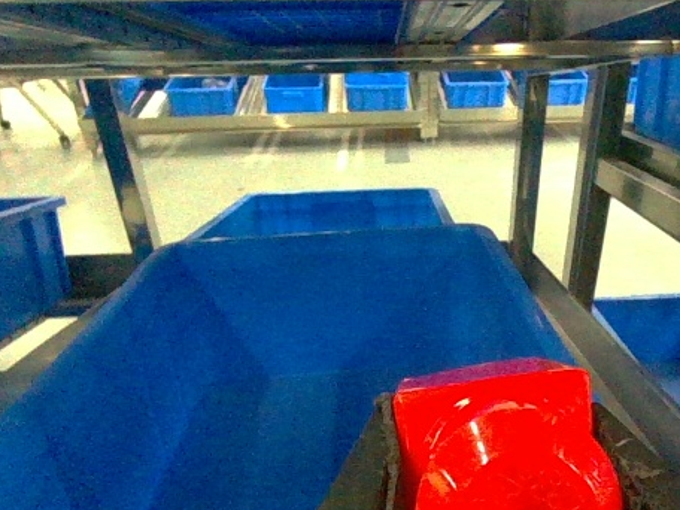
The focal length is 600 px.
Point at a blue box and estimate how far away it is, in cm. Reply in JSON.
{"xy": [312, 212], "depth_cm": 108.9}
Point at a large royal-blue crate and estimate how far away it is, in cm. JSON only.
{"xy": [157, 470], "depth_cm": 50.8}
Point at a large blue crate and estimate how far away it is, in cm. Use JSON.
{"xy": [5, 261], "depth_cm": 92.2}
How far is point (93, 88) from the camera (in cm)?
86.0
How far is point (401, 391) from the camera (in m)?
0.088
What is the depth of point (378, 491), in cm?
7.4
